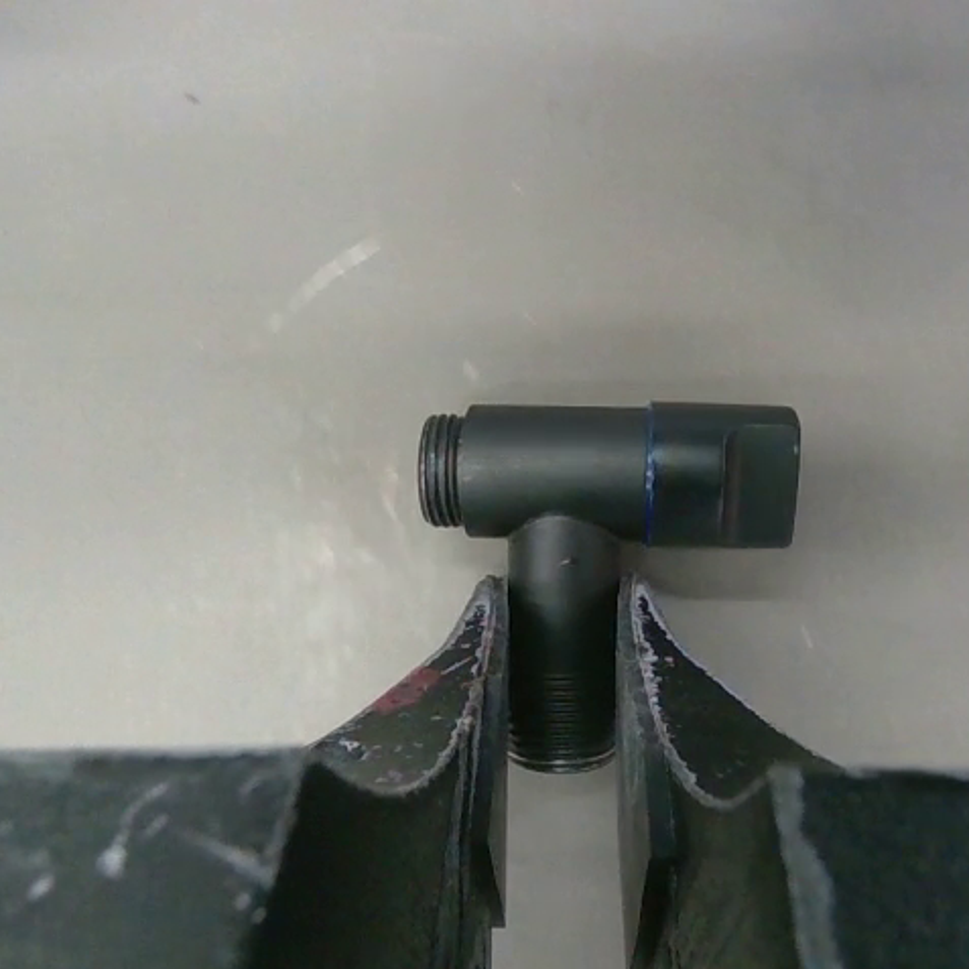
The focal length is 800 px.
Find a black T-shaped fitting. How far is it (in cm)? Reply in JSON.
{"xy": [614, 470], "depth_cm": 13.0}
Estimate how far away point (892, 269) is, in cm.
16.6
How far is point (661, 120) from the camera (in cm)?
16.4
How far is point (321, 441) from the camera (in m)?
0.156
